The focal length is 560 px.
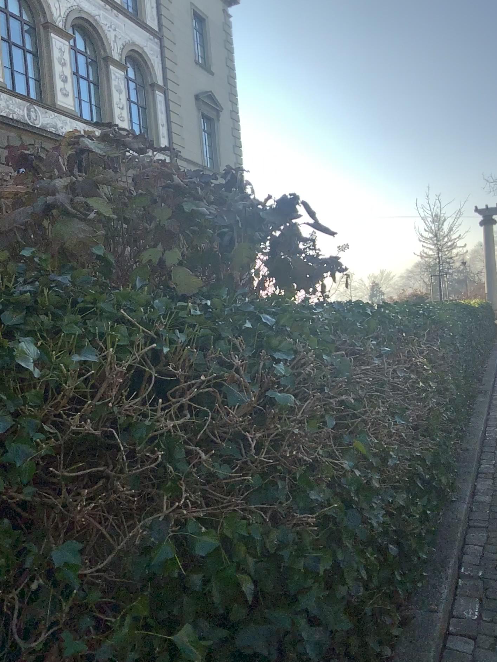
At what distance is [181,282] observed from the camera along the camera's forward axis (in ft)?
6.52

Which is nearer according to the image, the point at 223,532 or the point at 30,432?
the point at 30,432

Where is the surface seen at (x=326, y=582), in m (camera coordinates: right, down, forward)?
(0.23, 0.74, 1.66)

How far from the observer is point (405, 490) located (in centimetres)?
270

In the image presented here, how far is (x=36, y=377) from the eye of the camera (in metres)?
1.27

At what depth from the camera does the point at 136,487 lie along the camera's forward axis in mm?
1434

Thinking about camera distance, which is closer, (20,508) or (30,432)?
(30,432)

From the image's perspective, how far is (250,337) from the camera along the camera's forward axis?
1.85 m

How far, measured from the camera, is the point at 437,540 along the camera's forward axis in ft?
11.2

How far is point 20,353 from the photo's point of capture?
1278mm

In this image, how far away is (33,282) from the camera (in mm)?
1565

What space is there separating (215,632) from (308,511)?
464 millimetres

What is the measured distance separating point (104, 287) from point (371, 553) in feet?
4.35

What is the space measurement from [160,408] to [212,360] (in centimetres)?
23

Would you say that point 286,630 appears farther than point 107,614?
Yes

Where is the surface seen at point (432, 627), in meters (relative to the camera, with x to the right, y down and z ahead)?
(0.84, 1.35, 2.56)

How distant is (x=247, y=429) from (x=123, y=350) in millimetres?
468

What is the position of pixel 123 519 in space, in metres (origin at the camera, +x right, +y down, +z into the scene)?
(-0.34, 0.51, 1.51)

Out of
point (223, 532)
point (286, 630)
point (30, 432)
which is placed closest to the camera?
point (30, 432)

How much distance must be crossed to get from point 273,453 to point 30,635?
32.1 inches

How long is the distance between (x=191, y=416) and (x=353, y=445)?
0.62 meters

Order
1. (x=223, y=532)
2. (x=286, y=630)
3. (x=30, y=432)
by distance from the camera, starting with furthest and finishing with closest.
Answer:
(x=286, y=630) → (x=223, y=532) → (x=30, y=432)

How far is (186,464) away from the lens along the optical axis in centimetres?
157
